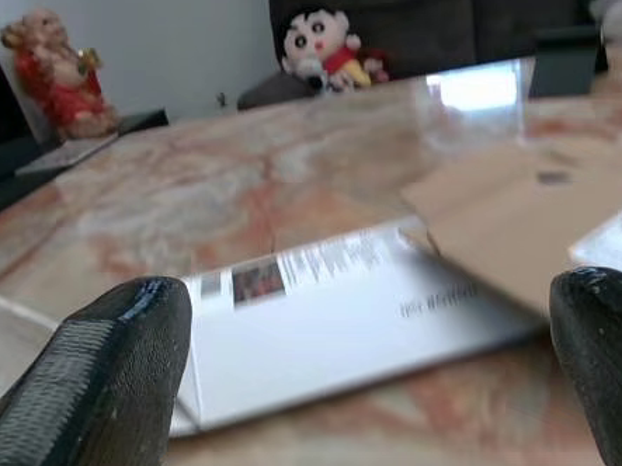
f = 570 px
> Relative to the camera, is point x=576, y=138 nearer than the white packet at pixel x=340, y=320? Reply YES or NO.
NO
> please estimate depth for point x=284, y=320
About 29.4 cm
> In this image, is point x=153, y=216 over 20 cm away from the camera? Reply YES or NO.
YES
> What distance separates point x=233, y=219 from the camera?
About 48.7 cm
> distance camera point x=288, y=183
About 53.9 cm
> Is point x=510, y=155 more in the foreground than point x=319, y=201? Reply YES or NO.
YES
